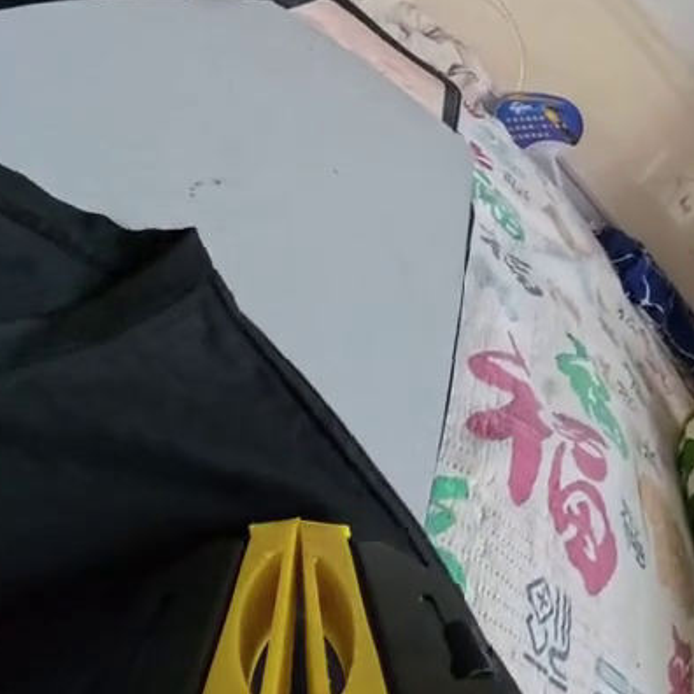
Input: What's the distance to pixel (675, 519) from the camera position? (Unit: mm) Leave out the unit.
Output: 847
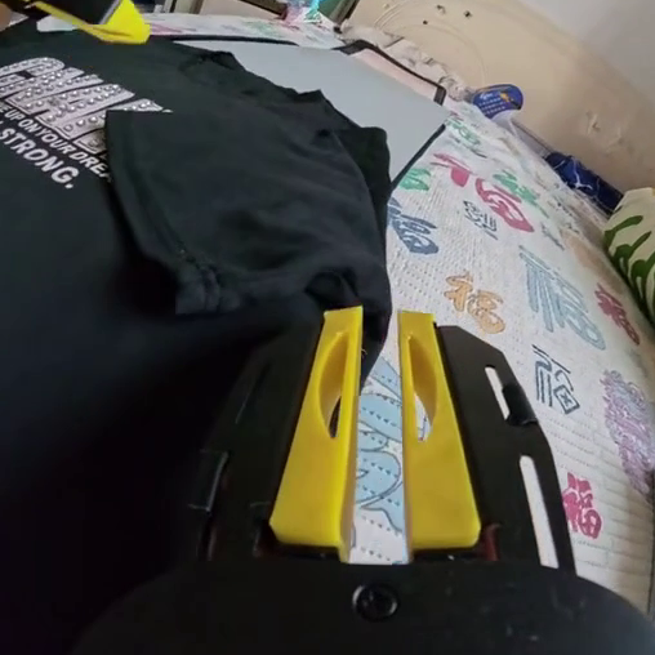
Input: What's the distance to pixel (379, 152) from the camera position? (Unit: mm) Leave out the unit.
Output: 529
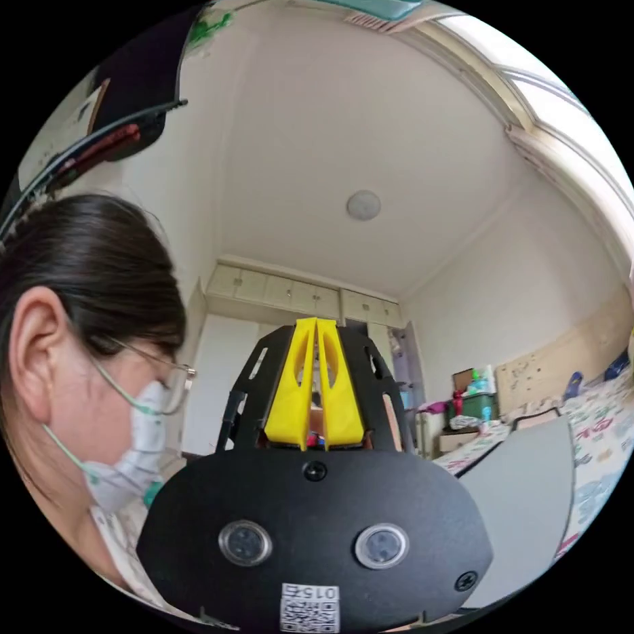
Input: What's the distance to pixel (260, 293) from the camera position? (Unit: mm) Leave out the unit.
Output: 3821
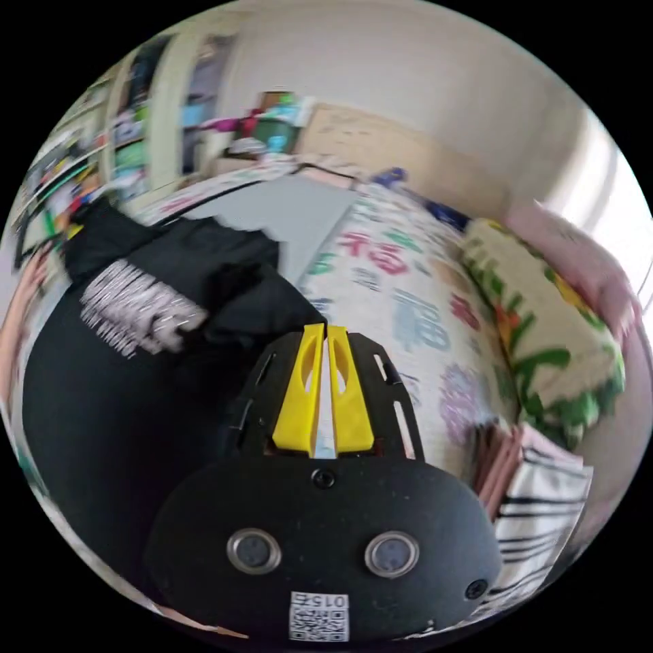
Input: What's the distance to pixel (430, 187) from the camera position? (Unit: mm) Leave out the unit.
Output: 1824
